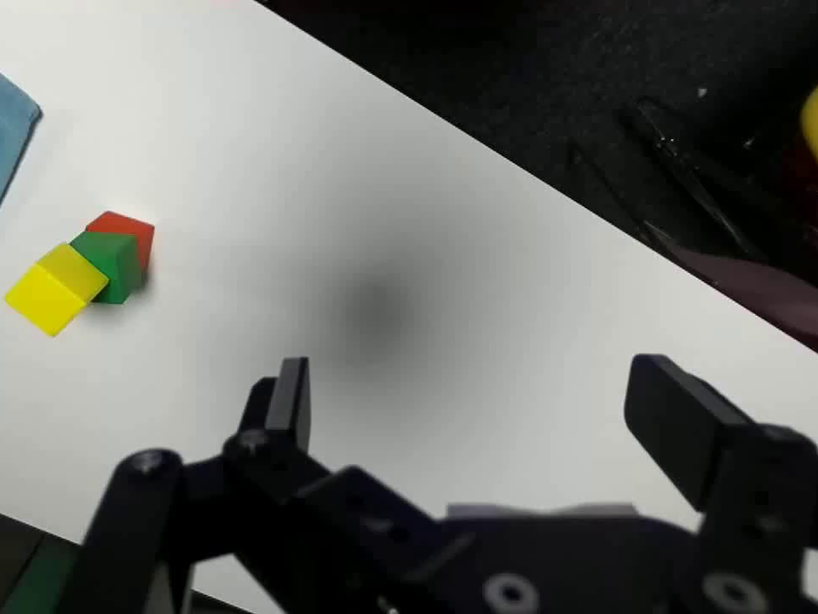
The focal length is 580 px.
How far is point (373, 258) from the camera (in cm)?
59.7
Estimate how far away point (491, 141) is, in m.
1.269
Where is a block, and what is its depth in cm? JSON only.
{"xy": [62, 282], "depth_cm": 45.9}
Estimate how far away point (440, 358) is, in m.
0.650
